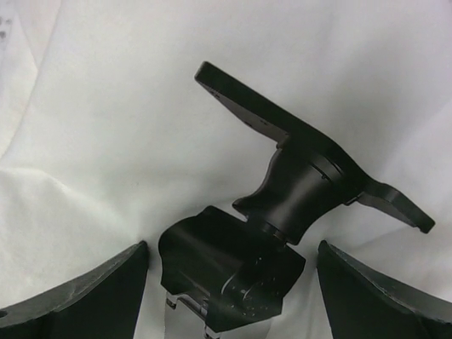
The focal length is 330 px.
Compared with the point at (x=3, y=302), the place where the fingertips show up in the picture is higher.
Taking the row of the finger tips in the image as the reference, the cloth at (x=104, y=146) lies above it.
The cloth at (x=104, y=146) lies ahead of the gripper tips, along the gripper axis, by 3.1 cm.
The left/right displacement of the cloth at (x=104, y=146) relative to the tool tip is 5.4 cm left.
